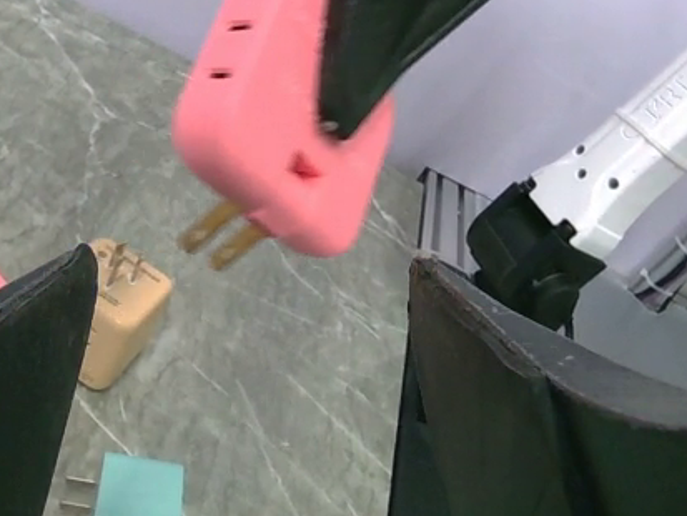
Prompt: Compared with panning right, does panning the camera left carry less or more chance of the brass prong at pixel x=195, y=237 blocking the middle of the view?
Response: more

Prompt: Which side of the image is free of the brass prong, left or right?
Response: right

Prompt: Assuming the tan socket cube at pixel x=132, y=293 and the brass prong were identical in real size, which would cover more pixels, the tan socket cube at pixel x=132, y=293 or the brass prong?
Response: the brass prong

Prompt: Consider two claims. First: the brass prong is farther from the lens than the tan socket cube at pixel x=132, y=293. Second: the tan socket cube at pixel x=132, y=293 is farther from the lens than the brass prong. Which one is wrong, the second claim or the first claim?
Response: the first claim

